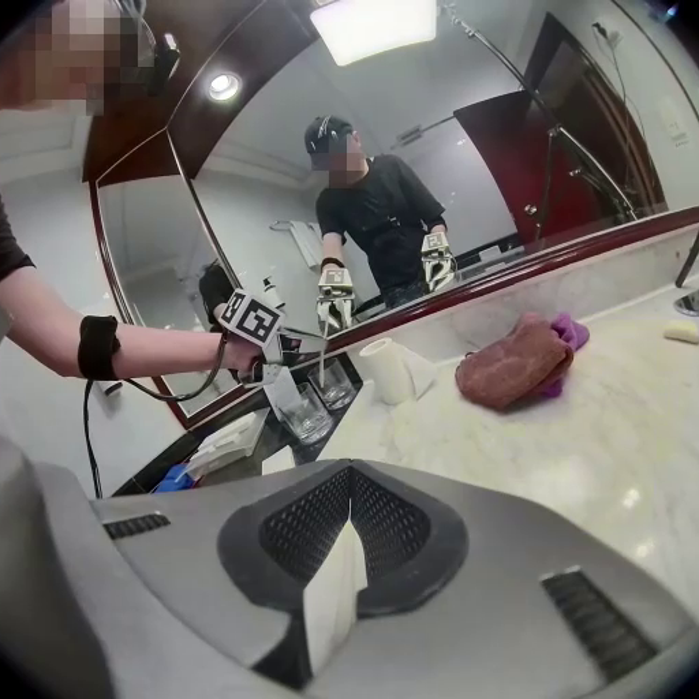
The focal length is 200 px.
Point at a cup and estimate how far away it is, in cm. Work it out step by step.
Location: (306, 418)
Opposite edges: (288, 427), (322, 404)
Apparent size = sqrt((322 - 288)^2 + (427 - 404)^2) = 41 px
Real size ≈ 7.7 cm
Distance from the camera = focal length * real size / apparent size = 200 * 7.7 / 41 = 37.6 cm
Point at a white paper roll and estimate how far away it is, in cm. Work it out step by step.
Location: (382, 361)
Opposite edges: (372, 378), (404, 365)
Apparent size = sqrt((404 - 372)^2 + (378 - 365)^2) = 35 px
Real size ≈ 5.7 cm
Distance from the camera = focal length * real size / apparent size = 200 * 5.7 / 35 = 32.6 cm
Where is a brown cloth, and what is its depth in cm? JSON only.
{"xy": [529, 361], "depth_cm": 20.1}
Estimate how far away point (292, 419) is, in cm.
35.6
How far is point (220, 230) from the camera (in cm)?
84.0
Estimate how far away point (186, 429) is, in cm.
53.3
